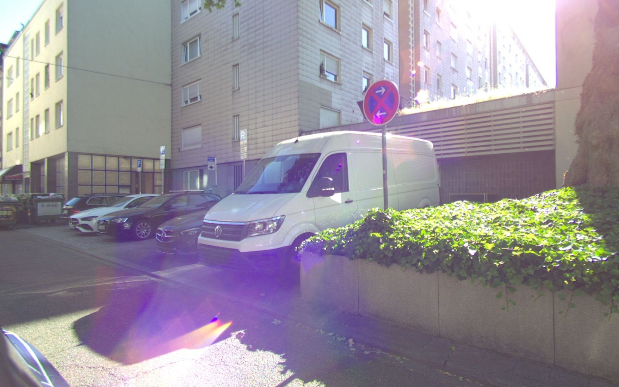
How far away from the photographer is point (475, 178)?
12.1 m

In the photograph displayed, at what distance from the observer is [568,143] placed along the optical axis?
31.4 feet

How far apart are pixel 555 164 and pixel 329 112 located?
34.6ft

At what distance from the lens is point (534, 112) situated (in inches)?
401

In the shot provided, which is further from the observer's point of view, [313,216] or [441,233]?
[313,216]

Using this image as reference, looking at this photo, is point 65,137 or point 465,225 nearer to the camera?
point 465,225

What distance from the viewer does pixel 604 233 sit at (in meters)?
3.35

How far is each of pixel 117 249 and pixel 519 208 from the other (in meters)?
9.39

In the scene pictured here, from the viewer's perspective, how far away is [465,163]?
40.4 feet

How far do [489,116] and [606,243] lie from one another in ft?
29.0

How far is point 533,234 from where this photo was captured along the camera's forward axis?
3.40 meters

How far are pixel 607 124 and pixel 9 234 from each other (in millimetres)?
18926

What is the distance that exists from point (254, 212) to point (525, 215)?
358 centimetres

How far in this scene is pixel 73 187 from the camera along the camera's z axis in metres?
20.1

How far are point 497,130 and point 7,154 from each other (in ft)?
124

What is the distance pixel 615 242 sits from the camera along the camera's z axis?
303cm

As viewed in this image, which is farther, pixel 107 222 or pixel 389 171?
pixel 107 222

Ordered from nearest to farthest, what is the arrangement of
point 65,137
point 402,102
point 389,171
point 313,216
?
point 402,102 → point 313,216 → point 389,171 → point 65,137

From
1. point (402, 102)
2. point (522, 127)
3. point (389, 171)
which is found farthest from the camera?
point (522, 127)

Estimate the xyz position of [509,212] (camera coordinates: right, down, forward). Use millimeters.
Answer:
(2534, 235, 4398)

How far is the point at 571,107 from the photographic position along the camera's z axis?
9491mm

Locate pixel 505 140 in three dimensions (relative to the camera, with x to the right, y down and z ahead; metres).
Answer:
(6.05, -1.60, 10.68)

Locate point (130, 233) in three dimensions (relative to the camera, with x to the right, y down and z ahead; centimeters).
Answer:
(-552, 119, 1099)
